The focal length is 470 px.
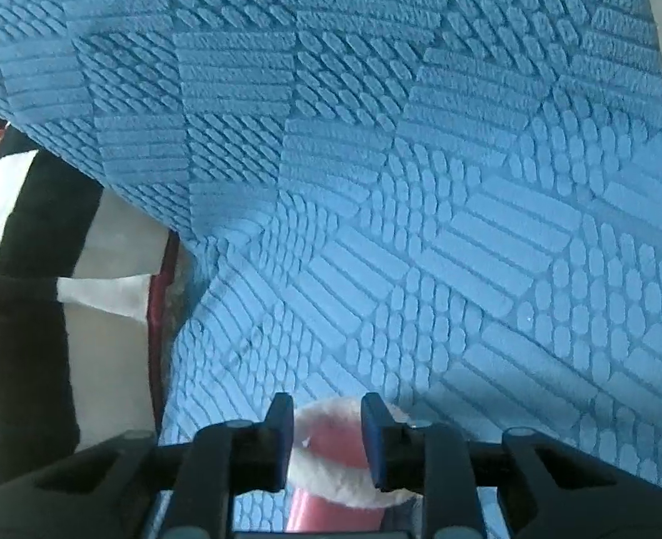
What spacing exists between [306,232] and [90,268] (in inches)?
6.45

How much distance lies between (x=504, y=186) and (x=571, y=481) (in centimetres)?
17.0

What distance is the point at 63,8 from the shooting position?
0.579ft

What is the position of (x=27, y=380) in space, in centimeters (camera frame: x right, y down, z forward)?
(-20.9, 7.3, 26.1)

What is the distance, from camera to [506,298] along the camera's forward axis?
19.3 centimetres

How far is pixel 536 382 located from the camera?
170 mm

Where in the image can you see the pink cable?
(316,511)

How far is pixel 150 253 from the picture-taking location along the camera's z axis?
34.1 cm

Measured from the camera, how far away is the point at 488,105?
0.21m

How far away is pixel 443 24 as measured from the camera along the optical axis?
175 millimetres

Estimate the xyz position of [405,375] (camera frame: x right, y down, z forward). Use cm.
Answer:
(3.5, 5.0, 21.2)

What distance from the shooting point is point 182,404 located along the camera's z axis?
12.10 inches

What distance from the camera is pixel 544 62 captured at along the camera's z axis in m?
0.17

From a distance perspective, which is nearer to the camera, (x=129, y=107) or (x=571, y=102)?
(x=571, y=102)

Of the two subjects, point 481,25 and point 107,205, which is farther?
point 107,205

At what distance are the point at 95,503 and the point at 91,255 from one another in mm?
295

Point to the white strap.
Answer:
[347, 483]

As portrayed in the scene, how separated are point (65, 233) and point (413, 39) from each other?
0.27 metres

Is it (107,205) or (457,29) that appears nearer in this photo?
(457,29)
